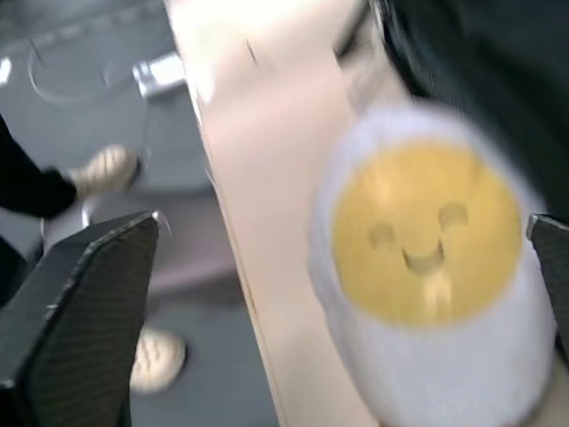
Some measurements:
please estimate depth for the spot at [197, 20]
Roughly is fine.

27 centimeters.

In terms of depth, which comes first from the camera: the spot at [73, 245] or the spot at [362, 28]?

The spot at [73, 245].

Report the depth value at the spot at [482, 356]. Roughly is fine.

12 centimeters.

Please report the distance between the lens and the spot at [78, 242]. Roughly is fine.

8 centimeters.

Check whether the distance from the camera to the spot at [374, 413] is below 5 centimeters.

No.

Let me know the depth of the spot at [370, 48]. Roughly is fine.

21 centimeters.

